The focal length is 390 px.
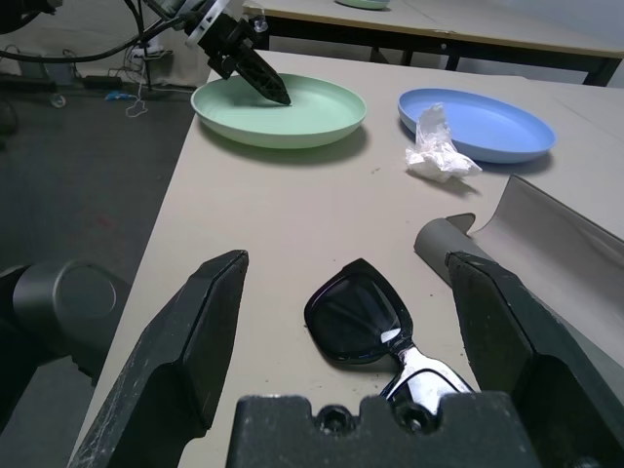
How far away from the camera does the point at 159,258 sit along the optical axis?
0.775 feet

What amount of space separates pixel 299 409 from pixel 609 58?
5.018 ft

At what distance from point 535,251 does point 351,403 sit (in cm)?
19.1

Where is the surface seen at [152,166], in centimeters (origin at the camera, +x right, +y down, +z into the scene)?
(-69.5, -30.2, 170.4)

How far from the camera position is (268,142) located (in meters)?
0.362

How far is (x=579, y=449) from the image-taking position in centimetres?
6.8

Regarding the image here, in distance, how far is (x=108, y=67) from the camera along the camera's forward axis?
2.273m

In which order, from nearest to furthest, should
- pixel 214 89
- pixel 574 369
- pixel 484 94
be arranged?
pixel 574 369, pixel 214 89, pixel 484 94

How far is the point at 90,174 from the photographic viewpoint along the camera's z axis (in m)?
1.587

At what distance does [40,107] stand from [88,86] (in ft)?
1.228

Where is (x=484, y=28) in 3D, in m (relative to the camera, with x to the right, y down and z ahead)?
(0.539, -0.629, 1.163)

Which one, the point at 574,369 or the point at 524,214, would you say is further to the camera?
the point at 524,214

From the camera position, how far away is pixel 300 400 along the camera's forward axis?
0.211ft

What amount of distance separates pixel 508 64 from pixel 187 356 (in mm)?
1569

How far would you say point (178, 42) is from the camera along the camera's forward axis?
2257mm

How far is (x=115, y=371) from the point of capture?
6.86 inches

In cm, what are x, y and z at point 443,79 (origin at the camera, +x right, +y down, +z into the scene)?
(23.5, -27.0, 66.5)

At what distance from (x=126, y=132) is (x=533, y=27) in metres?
1.813

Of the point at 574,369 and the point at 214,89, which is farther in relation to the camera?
the point at 214,89

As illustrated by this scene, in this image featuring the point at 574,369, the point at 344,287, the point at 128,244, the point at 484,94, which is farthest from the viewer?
the point at 128,244

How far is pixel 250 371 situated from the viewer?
187mm

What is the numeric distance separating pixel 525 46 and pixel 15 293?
51.38 inches

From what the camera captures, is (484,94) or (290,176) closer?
(290,176)
